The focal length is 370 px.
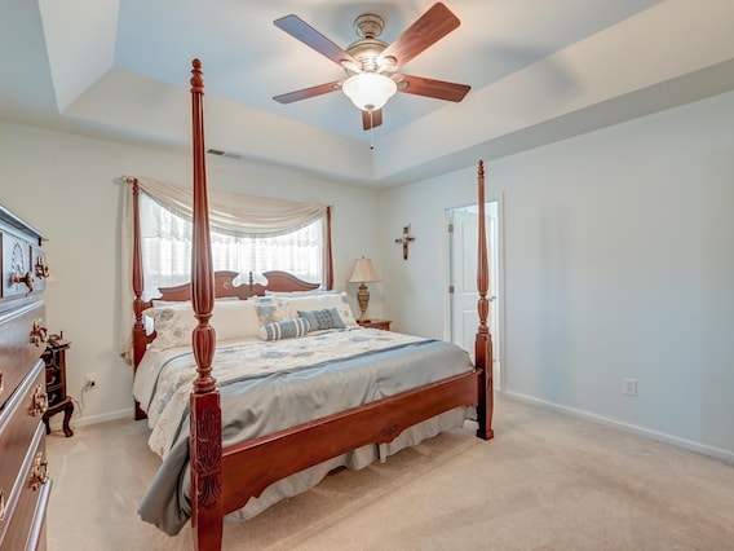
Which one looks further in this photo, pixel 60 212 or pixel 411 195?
pixel 411 195

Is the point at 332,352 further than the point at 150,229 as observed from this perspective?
No

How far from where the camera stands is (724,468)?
7.56 ft

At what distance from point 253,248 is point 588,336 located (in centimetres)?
332

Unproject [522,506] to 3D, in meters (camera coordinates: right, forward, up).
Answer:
(0.83, 1.97, -1.23)

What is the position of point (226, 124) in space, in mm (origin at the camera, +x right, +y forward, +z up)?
(-1259, 3324, 1351)

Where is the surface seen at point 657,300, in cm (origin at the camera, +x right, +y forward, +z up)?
(216, 274, -19)

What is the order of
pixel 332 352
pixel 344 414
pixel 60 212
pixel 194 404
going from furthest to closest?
1. pixel 60 212
2. pixel 332 352
3. pixel 344 414
4. pixel 194 404

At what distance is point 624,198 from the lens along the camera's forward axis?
2879 millimetres

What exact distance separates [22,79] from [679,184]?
4325 mm

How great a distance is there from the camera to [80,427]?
119 inches

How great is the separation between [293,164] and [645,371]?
3616 millimetres

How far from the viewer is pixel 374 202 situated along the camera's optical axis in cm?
509

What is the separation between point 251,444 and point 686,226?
313cm

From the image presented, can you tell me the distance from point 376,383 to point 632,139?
2680 mm

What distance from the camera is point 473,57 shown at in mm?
2599

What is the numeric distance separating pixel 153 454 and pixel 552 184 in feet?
12.6

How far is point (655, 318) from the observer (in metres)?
2.74

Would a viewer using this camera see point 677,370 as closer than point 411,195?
Yes

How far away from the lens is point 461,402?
8.50 ft

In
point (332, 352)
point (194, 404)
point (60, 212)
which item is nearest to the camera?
point (194, 404)

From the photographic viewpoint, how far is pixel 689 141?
2.56 metres

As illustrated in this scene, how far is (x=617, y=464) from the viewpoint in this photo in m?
2.36
